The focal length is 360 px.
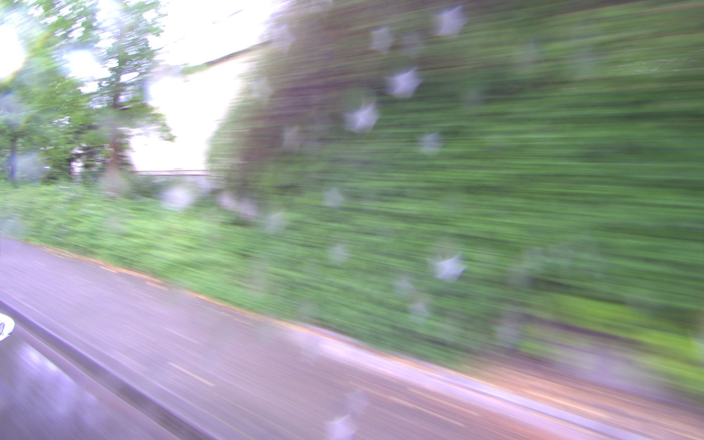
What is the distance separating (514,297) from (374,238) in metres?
1.47

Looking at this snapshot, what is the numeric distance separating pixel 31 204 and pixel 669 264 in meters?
13.7

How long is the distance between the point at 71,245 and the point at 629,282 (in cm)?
972

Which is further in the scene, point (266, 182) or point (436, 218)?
point (266, 182)

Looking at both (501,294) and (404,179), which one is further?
(404,179)

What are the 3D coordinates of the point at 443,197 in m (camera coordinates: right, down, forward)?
(0.88, -0.31, 3.51)

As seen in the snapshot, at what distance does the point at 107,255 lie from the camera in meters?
6.92

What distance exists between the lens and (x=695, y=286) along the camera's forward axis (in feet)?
8.71

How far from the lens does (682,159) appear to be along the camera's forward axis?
2657 millimetres

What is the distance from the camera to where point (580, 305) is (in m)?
3.11

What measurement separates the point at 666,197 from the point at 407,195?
204cm

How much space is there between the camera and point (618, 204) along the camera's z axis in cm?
283

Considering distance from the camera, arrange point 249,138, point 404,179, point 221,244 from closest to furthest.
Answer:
1. point 404,179
2. point 249,138
3. point 221,244

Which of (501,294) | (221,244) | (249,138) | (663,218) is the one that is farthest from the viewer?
(221,244)

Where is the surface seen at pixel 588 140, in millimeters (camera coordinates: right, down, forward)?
(1857, -681, 2863)

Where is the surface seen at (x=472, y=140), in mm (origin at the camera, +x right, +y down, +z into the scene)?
(1073, -773, 3251)

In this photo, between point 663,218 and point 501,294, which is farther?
point 501,294

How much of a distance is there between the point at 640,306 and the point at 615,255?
451mm

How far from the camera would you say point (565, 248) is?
3.07m

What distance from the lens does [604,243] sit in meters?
2.86

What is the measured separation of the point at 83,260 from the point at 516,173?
805 centimetres

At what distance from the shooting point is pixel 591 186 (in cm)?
289

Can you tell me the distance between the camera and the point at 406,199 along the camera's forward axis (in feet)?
12.1
